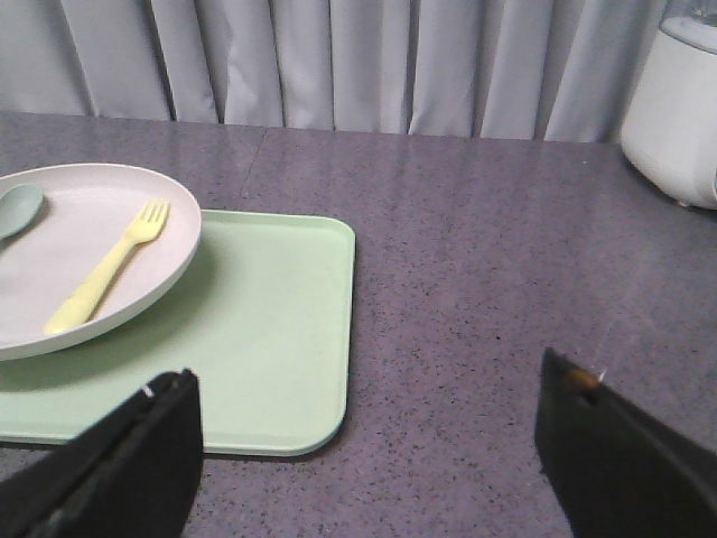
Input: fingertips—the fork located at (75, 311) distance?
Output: roughly 36.5 cm
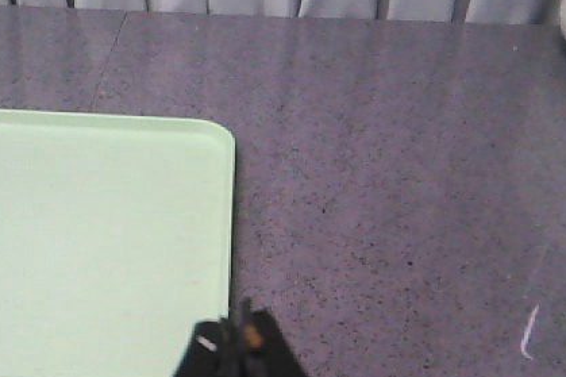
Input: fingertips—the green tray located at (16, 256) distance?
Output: roughly 31.9 cm
